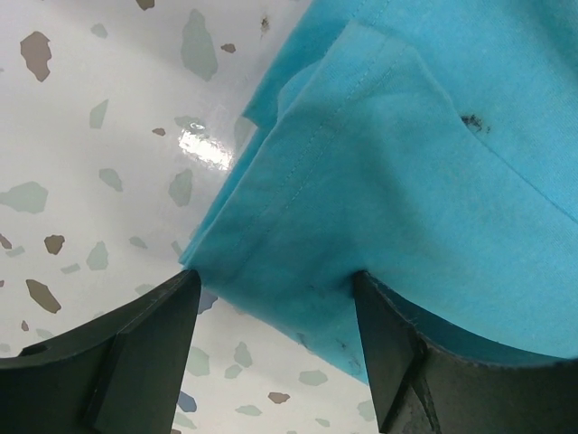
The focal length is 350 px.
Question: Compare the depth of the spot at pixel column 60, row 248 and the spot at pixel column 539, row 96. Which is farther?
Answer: the spot at pixel column 60, row 248

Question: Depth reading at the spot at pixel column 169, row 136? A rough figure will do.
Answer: 0.14 m

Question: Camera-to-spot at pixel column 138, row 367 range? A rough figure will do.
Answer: 0.09 m

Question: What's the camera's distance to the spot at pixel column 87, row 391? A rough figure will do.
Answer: 0.07 m

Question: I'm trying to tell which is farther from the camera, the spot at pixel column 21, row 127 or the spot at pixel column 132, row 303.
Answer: the spot at pixel column 21, row 127

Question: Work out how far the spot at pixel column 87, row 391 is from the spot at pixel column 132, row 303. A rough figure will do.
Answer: 0.04 m

